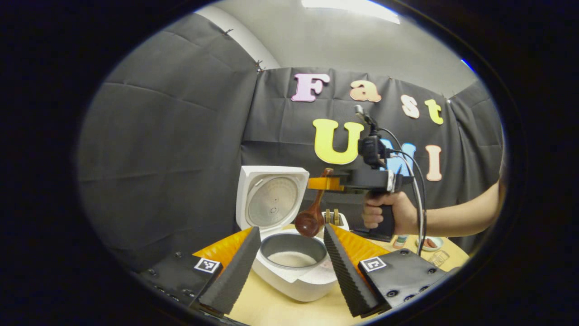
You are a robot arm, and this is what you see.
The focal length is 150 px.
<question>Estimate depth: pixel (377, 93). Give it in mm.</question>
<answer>884mm.</answer>
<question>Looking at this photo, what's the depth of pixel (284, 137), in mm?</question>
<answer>1021mm.</answer>
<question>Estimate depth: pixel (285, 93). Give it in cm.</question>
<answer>105cm.</answer>
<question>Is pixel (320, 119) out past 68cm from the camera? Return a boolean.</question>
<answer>True</answer>
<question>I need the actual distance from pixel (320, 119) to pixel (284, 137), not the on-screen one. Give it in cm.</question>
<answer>30cm.</answer>
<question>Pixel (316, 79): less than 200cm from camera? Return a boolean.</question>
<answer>True</answer>
